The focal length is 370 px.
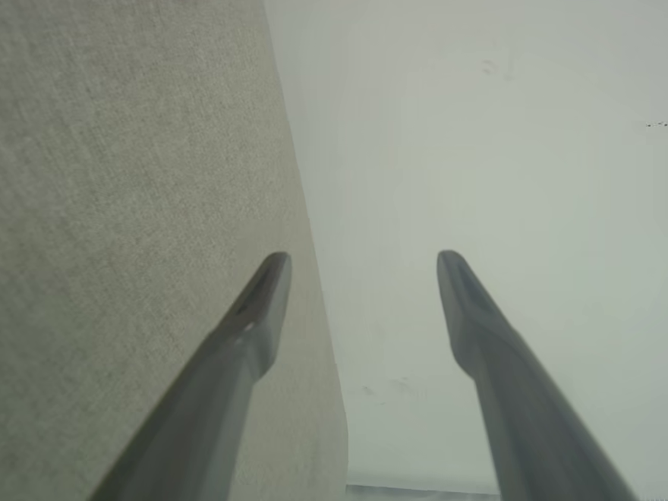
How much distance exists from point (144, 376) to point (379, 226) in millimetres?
536

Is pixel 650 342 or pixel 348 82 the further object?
pixel 650 342

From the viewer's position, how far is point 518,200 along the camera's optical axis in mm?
611

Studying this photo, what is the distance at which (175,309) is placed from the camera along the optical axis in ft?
0.666

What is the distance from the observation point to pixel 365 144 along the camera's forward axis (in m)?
0.602

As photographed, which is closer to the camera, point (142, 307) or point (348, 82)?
point (142, 307)

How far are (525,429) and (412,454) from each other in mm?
1164

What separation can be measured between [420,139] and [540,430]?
574mm

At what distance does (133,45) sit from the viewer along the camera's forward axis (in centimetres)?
17.3

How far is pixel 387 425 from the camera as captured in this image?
1006mm

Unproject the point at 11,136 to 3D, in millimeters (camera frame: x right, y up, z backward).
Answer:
(-104, 37, -127)

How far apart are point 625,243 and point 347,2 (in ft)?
2.048

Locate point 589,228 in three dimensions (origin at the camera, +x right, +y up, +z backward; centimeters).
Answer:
(45.7, 4.0, -61.5)

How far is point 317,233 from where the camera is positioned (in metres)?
0.709

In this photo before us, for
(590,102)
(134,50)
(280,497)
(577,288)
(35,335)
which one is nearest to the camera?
(35,335)

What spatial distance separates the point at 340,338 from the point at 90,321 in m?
0.720

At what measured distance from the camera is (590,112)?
20.37 inches

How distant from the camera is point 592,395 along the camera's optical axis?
2.735ft

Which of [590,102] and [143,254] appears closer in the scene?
[143,254]

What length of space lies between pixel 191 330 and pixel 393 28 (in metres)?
0.488

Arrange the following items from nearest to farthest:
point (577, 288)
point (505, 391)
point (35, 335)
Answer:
point (505, 391) < point (35, 335) < point (577, 288)

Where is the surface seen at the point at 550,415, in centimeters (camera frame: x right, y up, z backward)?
(3.6, -2.8, -5.9)

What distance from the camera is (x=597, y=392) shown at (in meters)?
0.826
